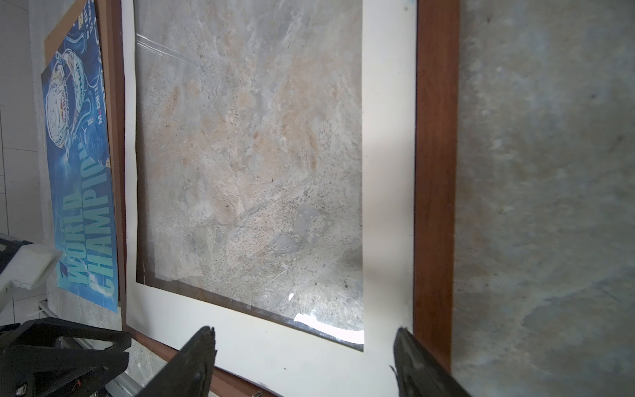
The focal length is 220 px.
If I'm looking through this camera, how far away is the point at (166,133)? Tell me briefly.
Around 23.1 cm.
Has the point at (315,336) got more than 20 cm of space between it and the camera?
no
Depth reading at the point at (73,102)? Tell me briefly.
Depth: 36.5 cm.
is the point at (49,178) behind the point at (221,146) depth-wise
yes
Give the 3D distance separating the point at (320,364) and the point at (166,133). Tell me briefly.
I get 24.7 cm.
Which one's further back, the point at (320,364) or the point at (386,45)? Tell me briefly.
Looks like the point at (320,364).
